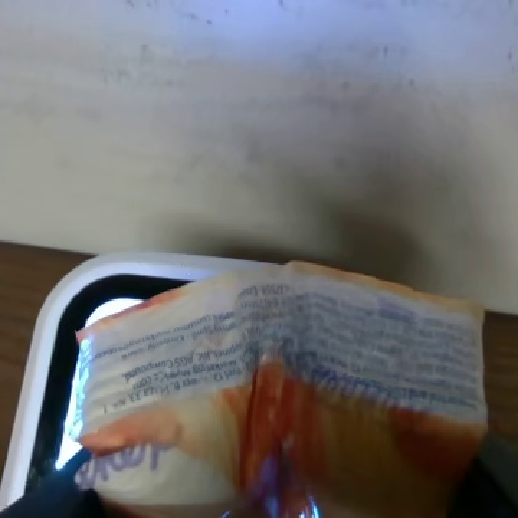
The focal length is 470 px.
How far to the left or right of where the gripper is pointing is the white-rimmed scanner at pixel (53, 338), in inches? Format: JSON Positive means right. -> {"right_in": -2.1}
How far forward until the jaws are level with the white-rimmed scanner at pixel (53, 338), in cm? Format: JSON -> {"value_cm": 1.8}
